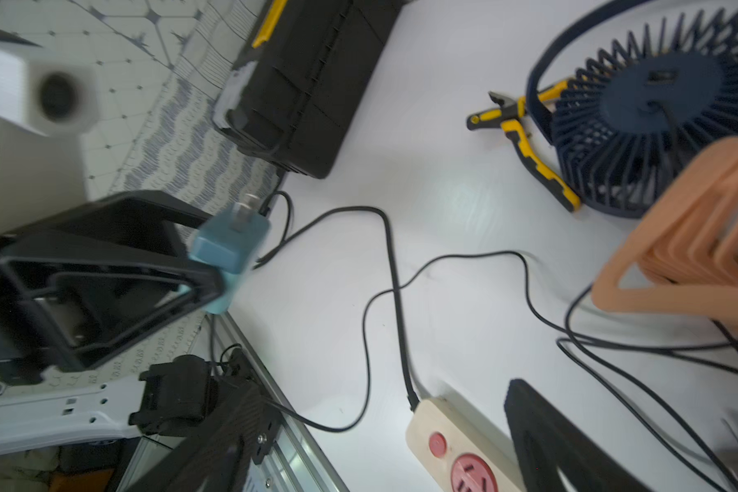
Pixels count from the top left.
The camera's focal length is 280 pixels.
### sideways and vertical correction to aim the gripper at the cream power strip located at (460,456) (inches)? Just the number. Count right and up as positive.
2.5, -6.3

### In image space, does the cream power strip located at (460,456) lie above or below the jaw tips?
below

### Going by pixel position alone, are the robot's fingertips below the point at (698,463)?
nope

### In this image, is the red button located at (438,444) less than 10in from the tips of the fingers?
yep

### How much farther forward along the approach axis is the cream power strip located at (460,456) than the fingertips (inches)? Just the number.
2.6

